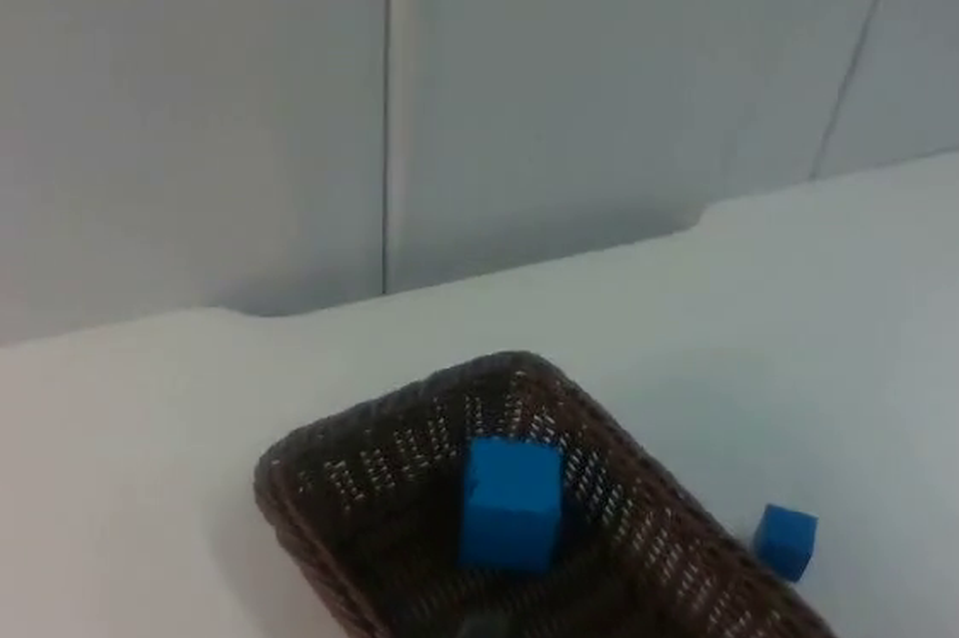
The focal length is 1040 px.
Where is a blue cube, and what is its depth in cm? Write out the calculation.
Pixel: (514, 476)
Edge pixels: (507, 568), (516, 442)
Size in pixels = √((516 − 507)² + (568 − 442)²) = 126 px
Physical size ≈ 6.8 cm
Distance = focal length × physical size / size in pixels = 1040 × 6.8 / 126 = 56.1 cm
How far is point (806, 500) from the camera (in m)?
0.66
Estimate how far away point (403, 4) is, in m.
0.63
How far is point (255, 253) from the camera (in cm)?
70.9
